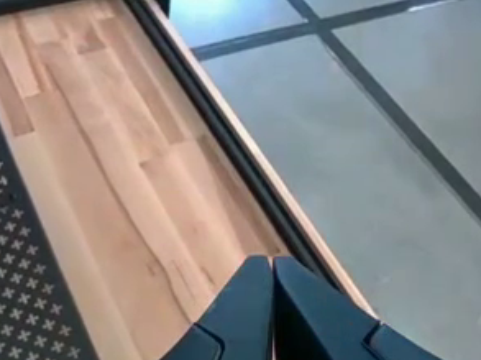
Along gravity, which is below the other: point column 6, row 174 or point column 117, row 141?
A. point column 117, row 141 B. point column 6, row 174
A. point column 117, row 141
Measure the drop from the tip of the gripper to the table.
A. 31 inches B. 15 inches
B. 15 inches
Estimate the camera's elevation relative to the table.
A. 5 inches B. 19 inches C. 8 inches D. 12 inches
B. 19 inches
